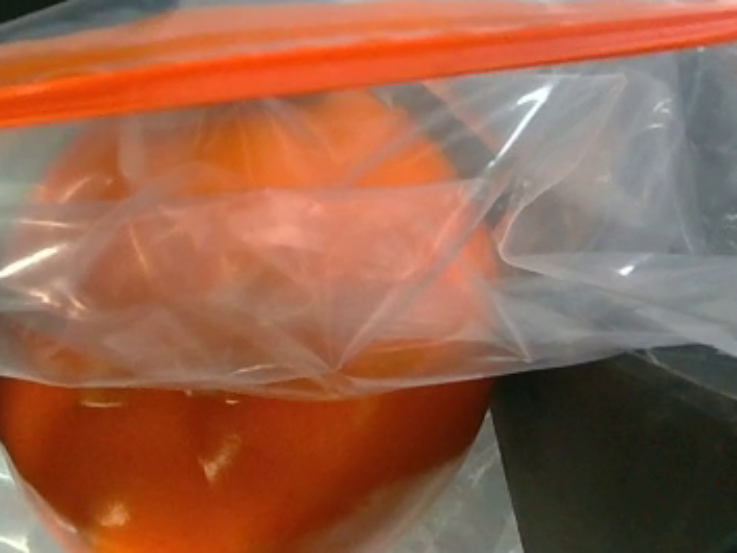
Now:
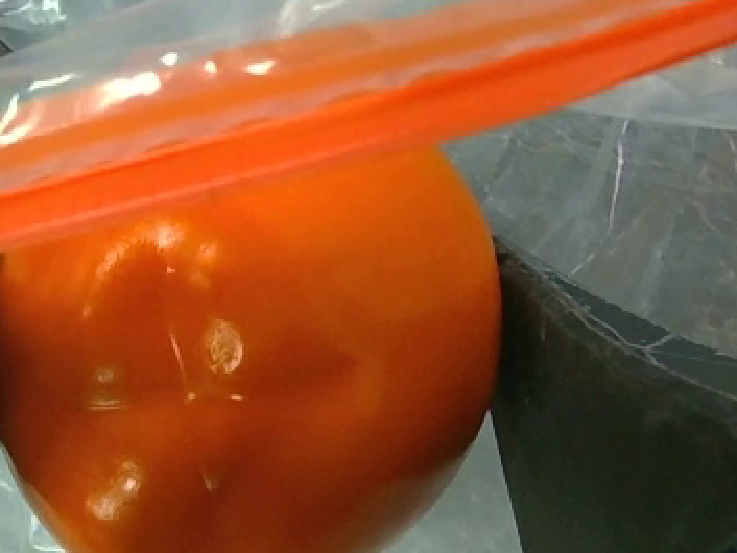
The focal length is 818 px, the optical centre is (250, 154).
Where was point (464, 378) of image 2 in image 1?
moved
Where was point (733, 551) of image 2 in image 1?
on the gripper
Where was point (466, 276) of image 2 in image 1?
moved
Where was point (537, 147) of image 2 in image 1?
hidden
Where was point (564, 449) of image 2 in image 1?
on the gripper
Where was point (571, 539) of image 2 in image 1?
on the gripper
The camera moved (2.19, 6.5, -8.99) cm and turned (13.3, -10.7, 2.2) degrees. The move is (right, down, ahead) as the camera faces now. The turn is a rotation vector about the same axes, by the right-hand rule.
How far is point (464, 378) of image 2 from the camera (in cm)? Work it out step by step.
Match in image 1: it moved, so can't triangulate
Depth by eye ≈ 11.5 cm
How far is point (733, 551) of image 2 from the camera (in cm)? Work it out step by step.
Match in image 1: it moves with the camera, so can't triangulate
Depth by eye ≈ 6.8 cm
